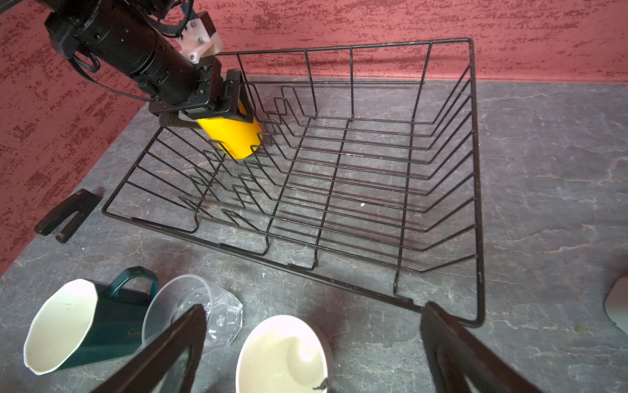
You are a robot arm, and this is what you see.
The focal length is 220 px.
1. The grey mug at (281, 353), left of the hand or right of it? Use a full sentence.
Relative to my fingers, the grey mug at (281, 353) is on my left.
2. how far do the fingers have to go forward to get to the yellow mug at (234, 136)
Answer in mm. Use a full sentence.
Along the tool axis, the yellow mug at (234, 136) sits beyond the tool tip by 305 mm.
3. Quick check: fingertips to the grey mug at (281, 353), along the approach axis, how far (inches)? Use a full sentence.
The remaining forward travel before the fingers are even with the grey mug at (281, 353) is 3.8 in.
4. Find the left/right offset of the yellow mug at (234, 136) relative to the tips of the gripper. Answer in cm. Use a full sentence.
In the left-right direction, the yellow mug at (234, 136) is displaced from the claw by 13.0 cm left.
